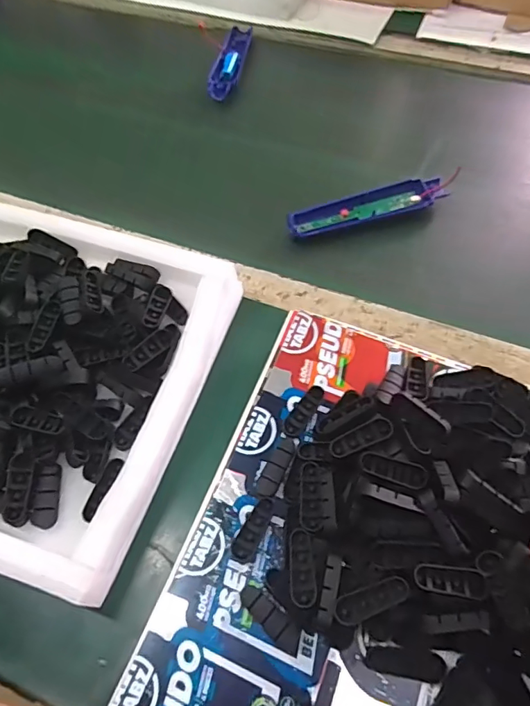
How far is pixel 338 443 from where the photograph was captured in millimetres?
356

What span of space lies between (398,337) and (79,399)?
280 millimetres

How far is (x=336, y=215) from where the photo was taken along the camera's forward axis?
50.9 cm

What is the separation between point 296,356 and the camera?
41.6 cm

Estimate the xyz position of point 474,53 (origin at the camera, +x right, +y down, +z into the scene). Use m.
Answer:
(0.289, -0.413, 0.659)

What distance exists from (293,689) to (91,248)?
1.299ft

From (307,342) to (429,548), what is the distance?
18.9cm

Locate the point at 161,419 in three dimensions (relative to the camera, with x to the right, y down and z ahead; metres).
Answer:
(-0.079, 0.051, 0.365)

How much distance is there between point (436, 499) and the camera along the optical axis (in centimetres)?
31.8

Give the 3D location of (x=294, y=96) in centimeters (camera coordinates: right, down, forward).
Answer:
(4.0, -34.9, 64.9)

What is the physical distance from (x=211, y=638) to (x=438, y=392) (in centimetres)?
24.5

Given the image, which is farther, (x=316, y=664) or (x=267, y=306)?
(x=267, y=306)

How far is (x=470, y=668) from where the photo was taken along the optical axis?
1.000 ft

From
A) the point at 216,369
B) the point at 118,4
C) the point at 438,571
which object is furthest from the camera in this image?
the point at 118,4

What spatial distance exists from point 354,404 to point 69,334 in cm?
24.1

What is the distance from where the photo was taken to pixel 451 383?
15.52 inches

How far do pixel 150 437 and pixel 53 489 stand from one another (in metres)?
0.082

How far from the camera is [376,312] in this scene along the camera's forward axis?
1.494 feet

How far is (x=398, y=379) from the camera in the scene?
15.44 inches

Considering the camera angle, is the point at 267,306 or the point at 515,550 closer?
the point at 515,550

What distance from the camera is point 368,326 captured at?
0.450 meters

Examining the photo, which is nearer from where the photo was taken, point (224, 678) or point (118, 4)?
point (224, 678)

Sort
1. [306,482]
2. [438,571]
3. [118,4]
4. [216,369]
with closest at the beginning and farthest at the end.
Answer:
[438,571], [306,482], [216,369], [118,4]
